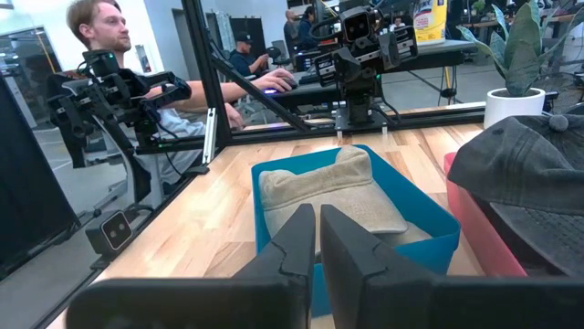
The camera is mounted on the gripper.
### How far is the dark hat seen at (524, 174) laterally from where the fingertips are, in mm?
Right: 207 mm

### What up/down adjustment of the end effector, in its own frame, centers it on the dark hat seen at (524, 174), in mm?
Down: 48 mm

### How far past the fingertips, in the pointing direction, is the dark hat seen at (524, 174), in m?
0.158 m

